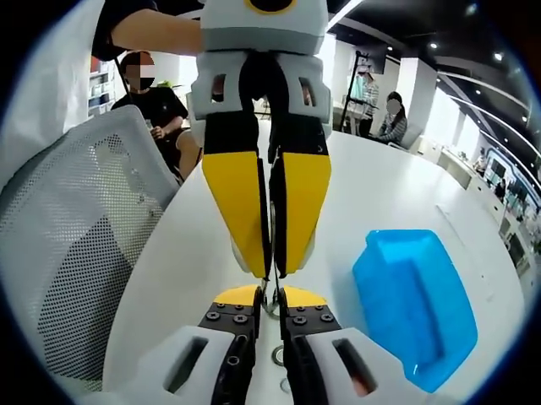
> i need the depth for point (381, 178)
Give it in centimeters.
36.5 cm.
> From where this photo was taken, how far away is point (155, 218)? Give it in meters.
0.212 m.
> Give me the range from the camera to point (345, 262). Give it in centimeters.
18.0 cm.
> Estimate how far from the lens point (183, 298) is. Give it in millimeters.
129 mm.
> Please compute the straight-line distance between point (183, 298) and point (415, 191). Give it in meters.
0.511 m.
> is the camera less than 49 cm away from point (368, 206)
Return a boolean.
True
